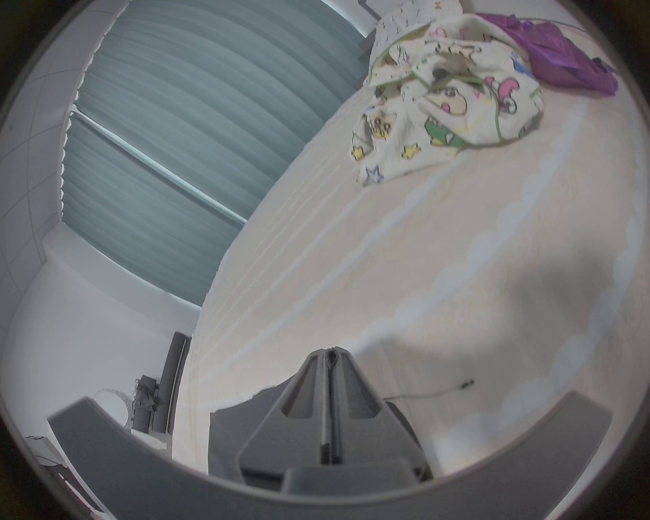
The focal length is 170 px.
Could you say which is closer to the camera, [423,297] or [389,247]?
[423,297]

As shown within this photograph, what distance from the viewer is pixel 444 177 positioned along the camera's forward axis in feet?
0.411

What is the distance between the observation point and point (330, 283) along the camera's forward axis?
0.582 ft

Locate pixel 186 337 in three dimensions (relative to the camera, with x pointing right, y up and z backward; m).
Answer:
(-1.724, -0.951, -1.732)

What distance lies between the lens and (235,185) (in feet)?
4.242

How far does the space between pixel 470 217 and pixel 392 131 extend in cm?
13.3

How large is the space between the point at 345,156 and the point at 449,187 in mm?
267

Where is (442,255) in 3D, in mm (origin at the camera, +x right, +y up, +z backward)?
(78, 3, -103)

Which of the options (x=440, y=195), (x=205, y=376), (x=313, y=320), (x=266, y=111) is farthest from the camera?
(x=266, y=111)

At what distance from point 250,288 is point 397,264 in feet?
1.108

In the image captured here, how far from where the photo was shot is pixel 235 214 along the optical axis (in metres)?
1.445

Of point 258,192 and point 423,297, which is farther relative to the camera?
point 258,192

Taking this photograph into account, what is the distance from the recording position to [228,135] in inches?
40.79

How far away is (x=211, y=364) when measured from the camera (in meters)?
0.361

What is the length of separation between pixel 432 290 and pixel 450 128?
0.459 ft

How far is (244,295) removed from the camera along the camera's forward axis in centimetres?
38.9

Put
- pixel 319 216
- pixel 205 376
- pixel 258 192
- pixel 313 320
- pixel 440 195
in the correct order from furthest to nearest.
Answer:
pixel 258 192, pixel 205 376, pixel 319 216, pixel 313 320, pixel 440 195

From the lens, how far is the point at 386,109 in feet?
0.539

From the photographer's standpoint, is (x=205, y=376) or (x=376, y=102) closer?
(x=376, y=102)

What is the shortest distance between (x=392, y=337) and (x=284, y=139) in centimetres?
146.4

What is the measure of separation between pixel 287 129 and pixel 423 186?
4.512ft

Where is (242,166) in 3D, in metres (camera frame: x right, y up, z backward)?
(-0.647, 0.747, -1.213)

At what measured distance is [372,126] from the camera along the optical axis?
6.94 inches
